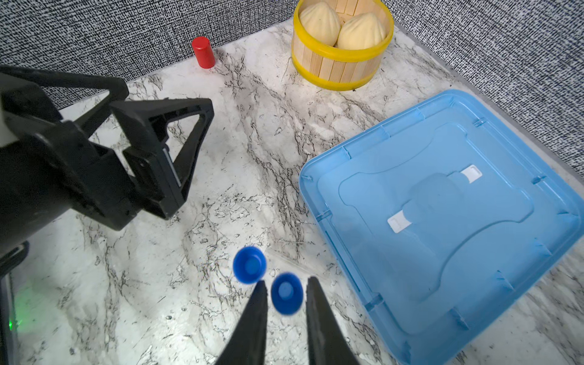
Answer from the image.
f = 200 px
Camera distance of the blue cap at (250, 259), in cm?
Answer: 10 centimetres
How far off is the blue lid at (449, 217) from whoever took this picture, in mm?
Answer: 269 millimetres
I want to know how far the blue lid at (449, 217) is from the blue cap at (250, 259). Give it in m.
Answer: 0.29 metres
